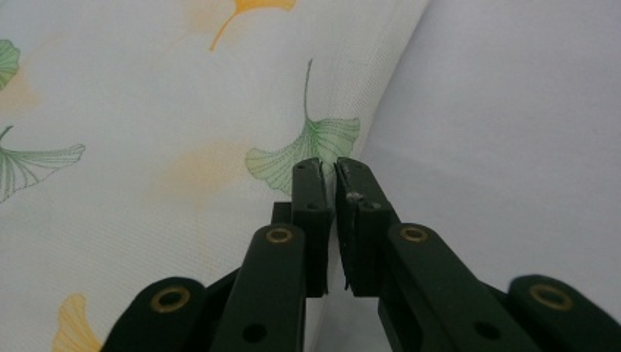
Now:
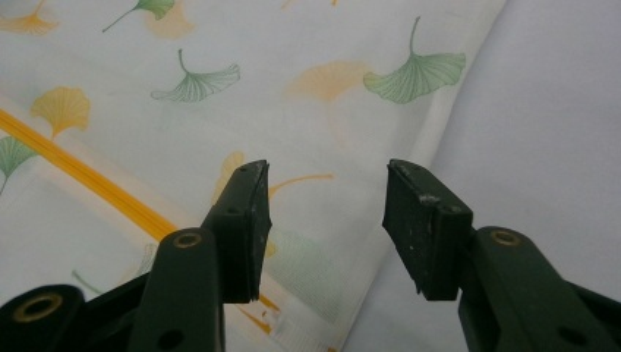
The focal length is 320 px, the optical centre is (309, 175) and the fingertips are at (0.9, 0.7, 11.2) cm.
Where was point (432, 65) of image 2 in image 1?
[327, 138]
